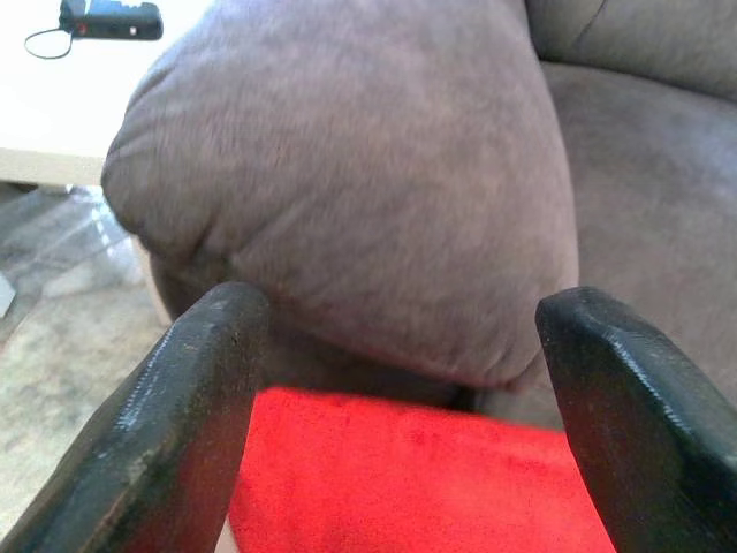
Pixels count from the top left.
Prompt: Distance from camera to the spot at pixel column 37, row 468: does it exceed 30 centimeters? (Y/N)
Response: Y

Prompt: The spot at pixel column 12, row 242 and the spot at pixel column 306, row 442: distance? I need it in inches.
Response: 33.8 inches

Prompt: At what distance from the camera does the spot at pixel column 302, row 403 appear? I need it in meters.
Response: 0.235 meters

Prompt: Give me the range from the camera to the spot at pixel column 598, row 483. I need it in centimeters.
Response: 7.9 centimeters

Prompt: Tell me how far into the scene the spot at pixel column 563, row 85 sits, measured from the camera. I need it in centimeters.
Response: 56.4 centimeters

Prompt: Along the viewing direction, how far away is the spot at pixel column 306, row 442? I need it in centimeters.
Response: 22.2 centimeters

